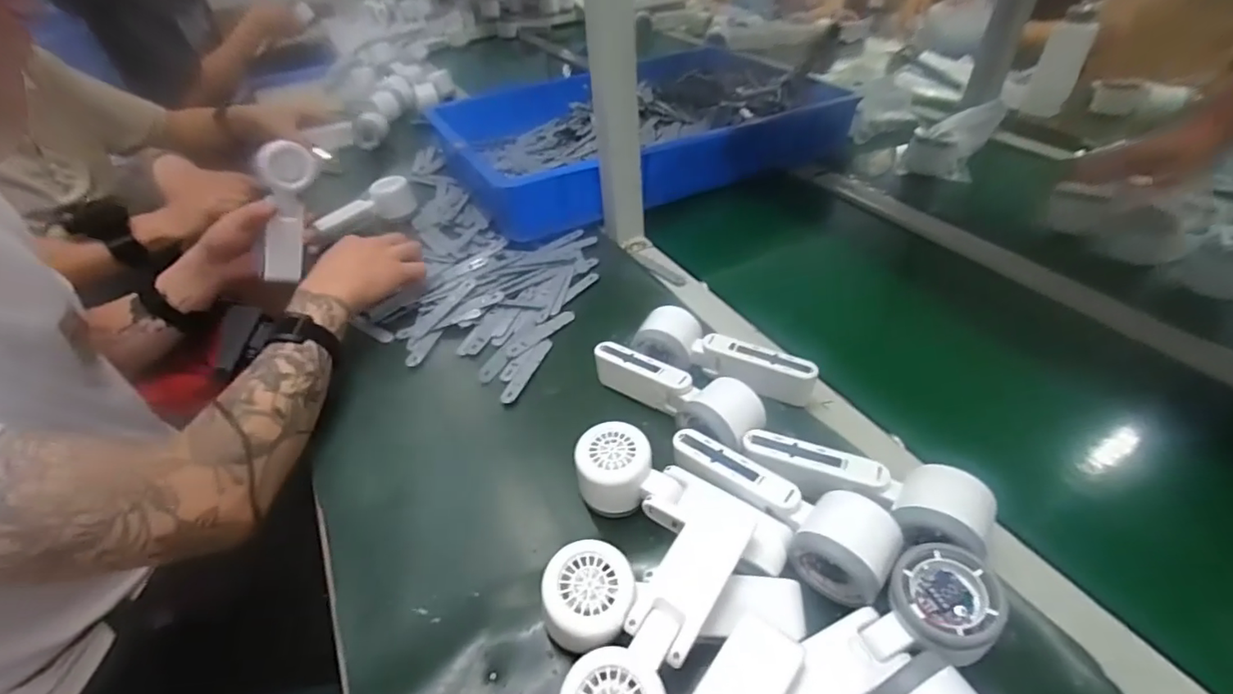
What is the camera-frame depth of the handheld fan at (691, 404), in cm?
49.1
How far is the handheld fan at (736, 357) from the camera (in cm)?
51.3
